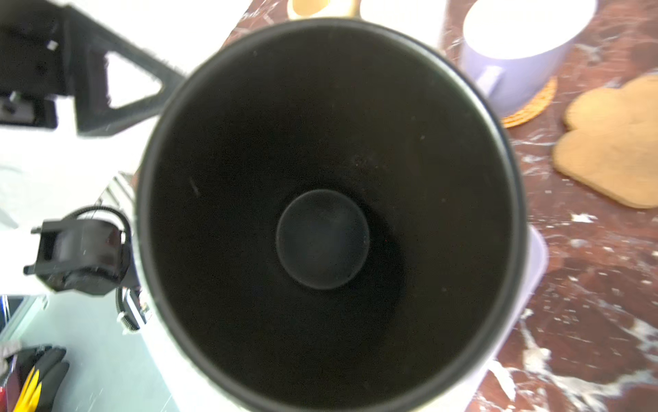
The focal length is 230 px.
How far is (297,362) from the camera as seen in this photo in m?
0.063

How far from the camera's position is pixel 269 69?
2.66 inches

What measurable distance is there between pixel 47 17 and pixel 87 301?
1.755ft

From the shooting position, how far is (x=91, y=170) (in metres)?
0.536

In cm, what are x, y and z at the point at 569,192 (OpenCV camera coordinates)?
(24.7, -1.4, 22.9)

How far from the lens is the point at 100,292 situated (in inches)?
12.13

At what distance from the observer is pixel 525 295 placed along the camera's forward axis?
209 millimetres

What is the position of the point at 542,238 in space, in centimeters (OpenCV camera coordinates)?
(21.7, 2.8, 22.6)

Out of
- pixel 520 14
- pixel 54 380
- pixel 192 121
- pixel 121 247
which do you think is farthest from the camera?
pixel 54 380

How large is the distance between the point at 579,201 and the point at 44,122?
1.406ft

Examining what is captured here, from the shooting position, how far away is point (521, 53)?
0.193 metres

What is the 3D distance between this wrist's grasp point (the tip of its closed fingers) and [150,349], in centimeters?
40.9

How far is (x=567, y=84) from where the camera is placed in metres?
0.257

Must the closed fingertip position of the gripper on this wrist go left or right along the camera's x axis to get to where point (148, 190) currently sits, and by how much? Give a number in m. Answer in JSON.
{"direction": "left", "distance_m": 0.037}

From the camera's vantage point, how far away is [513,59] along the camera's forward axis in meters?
0.195

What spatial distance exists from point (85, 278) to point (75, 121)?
0.228m

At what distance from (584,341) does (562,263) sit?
6.0cm

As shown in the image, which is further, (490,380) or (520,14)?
(520,14)

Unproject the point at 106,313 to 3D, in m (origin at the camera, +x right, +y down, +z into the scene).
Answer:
(-0.396, 0.183, 0.430)

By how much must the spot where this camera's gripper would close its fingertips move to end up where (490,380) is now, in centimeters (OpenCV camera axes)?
(15.6, 9.6, 11.6)

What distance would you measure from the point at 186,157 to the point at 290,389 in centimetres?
5.8

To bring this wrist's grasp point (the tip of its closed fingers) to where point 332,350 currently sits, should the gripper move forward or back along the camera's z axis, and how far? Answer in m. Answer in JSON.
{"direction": "back", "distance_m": 0.018}

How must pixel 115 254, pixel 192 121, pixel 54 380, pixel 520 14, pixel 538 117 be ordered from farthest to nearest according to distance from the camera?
pixel 54 380 → pixel 115 254 → pixel 538 117 → pixel 520 14 → pixel 192 121

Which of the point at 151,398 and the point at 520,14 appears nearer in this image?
the point at 520,14

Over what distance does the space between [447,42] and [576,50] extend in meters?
0.139

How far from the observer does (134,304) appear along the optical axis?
0.411 meters

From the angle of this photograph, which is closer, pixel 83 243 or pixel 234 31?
pixel 83 243
